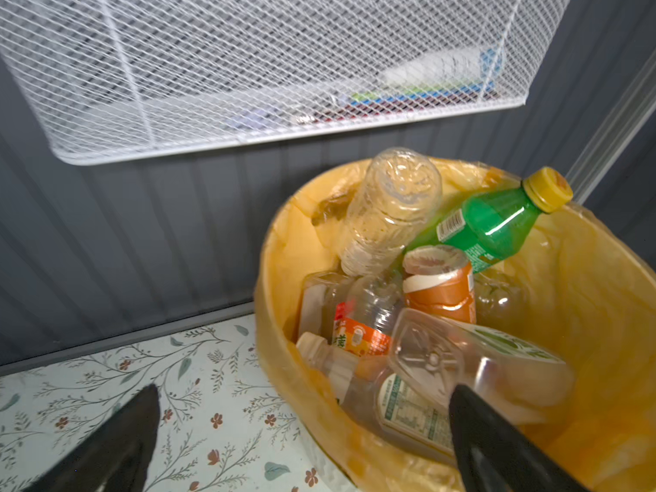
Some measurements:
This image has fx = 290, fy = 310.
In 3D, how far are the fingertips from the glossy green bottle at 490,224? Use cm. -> 23.3
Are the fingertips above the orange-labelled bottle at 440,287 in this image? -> no
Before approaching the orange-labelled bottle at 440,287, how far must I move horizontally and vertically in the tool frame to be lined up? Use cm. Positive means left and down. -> [-11.6, 5.6]
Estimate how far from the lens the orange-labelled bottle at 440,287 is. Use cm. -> 24.1
